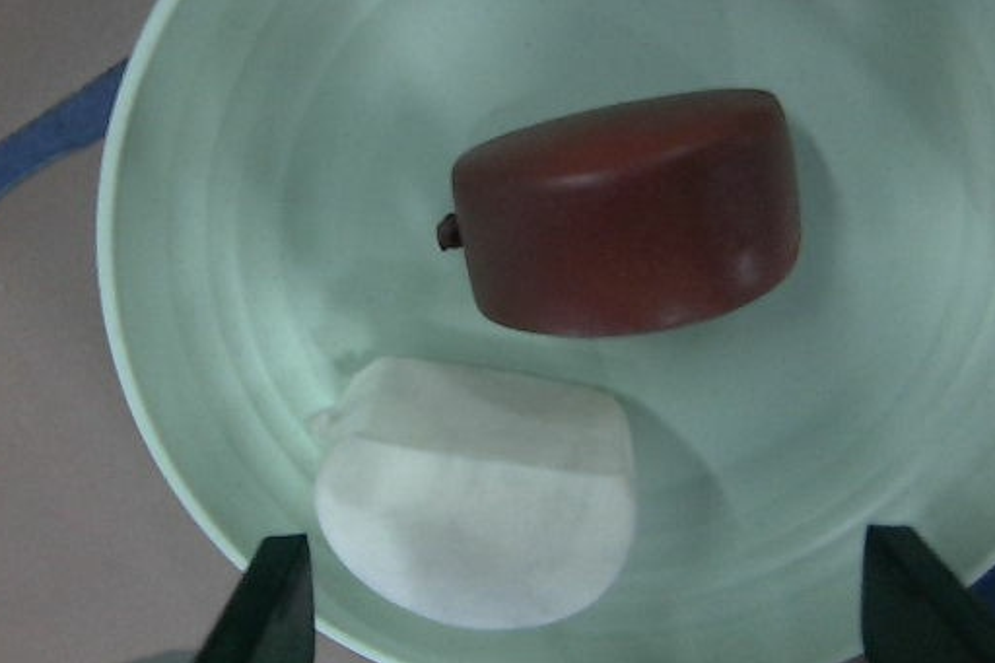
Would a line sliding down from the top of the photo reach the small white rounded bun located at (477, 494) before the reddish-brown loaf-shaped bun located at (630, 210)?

No.

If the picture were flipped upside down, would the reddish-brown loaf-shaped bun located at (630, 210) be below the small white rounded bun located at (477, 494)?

Yes.

